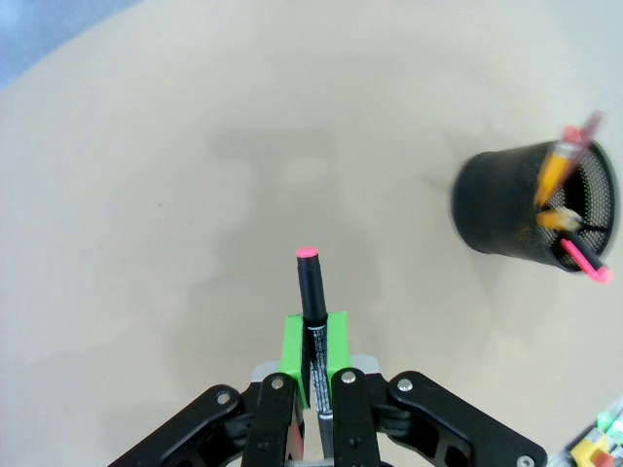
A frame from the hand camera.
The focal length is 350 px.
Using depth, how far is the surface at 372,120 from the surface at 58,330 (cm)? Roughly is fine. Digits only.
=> 29
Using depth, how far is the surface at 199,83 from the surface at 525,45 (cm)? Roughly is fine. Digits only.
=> 28
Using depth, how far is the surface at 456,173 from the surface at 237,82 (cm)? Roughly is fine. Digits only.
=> 17
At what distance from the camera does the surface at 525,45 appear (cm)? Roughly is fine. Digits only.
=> 25
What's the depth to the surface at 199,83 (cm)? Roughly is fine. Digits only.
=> 22
